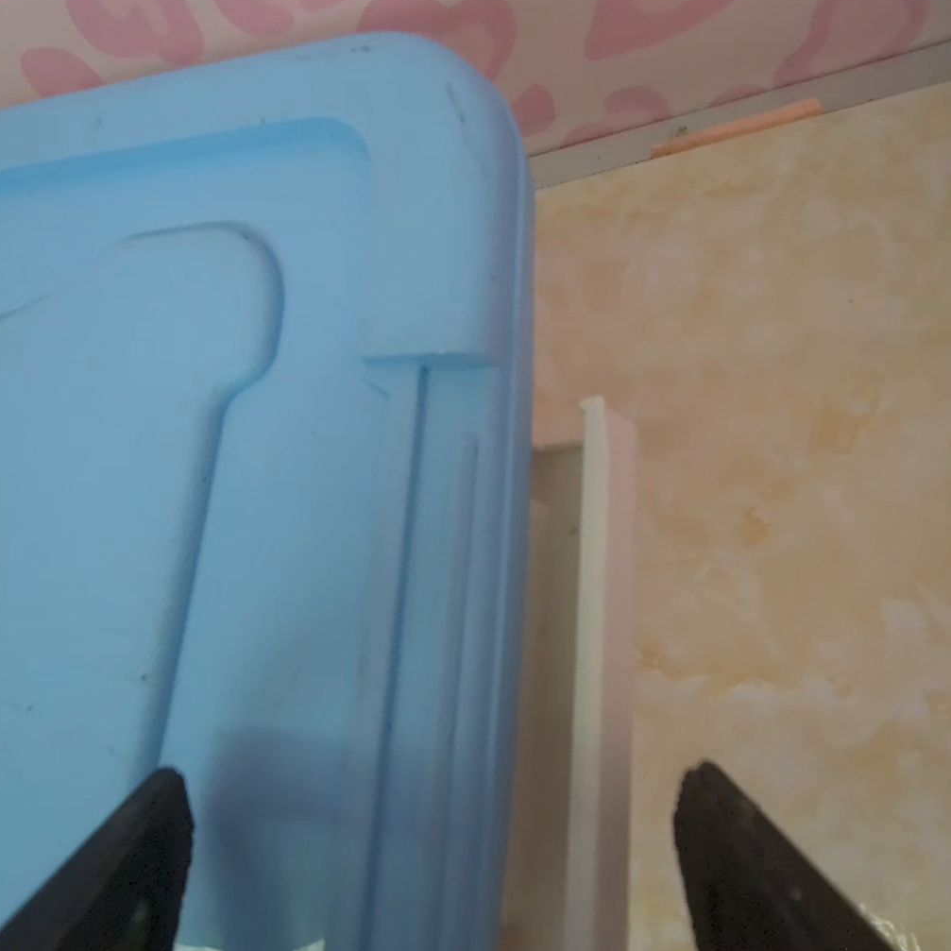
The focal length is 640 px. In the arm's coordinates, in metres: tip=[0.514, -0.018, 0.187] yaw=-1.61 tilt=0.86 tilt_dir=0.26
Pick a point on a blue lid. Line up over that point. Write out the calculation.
Blue lid: at (120, 342)
Going straight down, the gripper lands at: (418, 803)
Error right in the picture ≈ -0.063 m
Error up in the picture ≈ 0.079 m
Picture right, in the arm's axes = (cos(yaw), sin(yaw)) = (cos(-1.61), sin(-1.61)) = (-0.039, -0.999)
Picture up, in the arm's axes = (-sin(yaw), cos(yaw)) = (0.999, -0.039)
Move = error right × picture right + error up × picture up = -0.063 × (-0.039, -0.999) + 0.079 × (0.999, -0.039) = (0.081, 0.060) m
Goal = tip + move = (0.514, -0.018) + (0.081, 0.060) = (0.595, 0.042) m
Length of the move = √(0.081² + 0.060²) = 0.101 m
Lined up before the move (within 0.02 m)? 0.101 ≥ 0.02, so no
